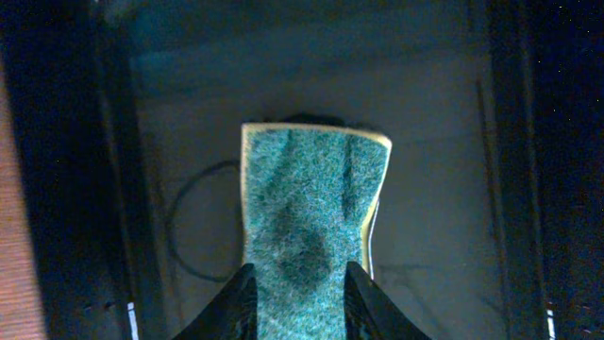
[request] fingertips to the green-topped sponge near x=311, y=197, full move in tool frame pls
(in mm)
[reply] 4 right, then 15 up, then 25 forward
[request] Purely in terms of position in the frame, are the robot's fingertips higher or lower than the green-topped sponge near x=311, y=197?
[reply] lower
